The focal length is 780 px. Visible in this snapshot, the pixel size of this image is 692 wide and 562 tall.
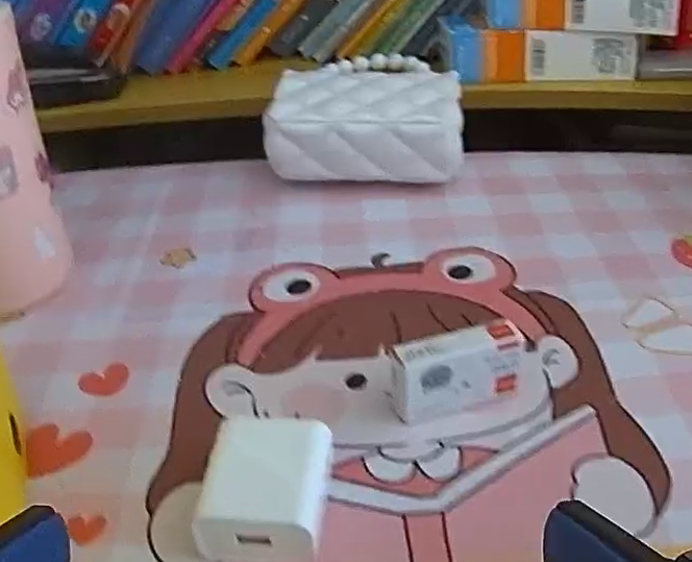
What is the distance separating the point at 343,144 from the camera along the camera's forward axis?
0.47 metres

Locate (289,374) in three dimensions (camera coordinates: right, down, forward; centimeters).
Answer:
(-2.5, 4.2, 34.6)

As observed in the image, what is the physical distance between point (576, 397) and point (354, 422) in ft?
0.32

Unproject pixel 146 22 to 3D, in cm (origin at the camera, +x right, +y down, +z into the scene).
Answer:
(-15.4, -20.4, 57.4)

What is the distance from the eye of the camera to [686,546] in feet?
0.83

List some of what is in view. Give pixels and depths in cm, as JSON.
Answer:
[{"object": "pink cartoon desk mat", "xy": [517, 220], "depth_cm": 45.6}, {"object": "red label", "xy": [505, 384], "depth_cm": 32.0}, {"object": "white quilted purse", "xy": [361, 121], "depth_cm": 46.1}, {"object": "white charger cube", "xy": [264, 492], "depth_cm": 25.5}]

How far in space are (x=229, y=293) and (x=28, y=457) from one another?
0.461 ft

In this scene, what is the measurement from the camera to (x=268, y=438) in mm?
276

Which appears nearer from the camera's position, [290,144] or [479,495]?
[479,495]

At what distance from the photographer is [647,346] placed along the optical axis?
34.9 cm

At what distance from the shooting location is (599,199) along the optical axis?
473 millimetres

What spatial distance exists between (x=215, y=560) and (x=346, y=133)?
280mm

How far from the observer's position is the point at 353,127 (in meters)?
0.46

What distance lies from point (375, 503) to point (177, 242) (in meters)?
0.23

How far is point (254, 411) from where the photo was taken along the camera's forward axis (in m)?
0.33

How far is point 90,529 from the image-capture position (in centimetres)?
27.4

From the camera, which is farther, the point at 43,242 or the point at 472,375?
the point at 43,242

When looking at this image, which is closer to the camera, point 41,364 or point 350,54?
point 41,364
